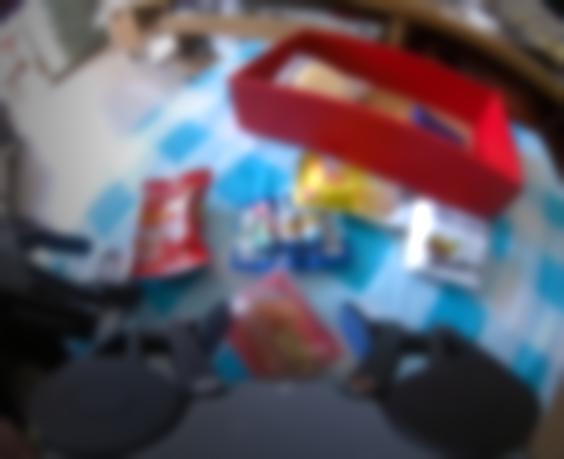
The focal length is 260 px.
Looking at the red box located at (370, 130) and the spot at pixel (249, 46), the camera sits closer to the red box located at (370, 130).
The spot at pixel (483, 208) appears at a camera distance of nineteen centimetres.
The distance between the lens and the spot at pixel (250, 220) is twenty-one centimetres.
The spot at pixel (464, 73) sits thirty centimetres from the camera.
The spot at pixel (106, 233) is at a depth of twenty-two centimetres.
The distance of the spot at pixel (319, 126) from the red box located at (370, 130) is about five centimetres.
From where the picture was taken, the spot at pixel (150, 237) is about twenty centimetres away.
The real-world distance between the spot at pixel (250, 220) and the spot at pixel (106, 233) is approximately fifteen centimetres.
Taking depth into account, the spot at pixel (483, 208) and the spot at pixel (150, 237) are twenty-nine centimetres apart.
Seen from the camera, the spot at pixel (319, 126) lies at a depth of twenty-one centimetres.
